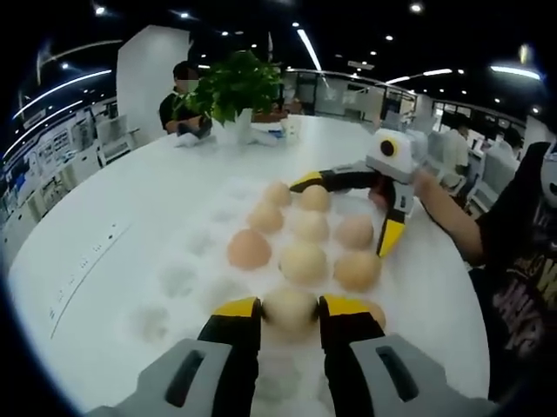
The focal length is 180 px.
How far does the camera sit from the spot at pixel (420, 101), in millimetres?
Maybe 3854 millimetres.
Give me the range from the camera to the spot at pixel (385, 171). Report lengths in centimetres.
Looks like 23.0 centimetres.
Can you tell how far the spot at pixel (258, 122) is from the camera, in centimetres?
Somewhere near 104.2 centimetres.
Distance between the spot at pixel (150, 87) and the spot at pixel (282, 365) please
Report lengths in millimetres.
I'd say 3532 millimetres.
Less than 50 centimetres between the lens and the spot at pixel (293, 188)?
yes
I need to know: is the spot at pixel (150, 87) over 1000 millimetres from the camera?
yes
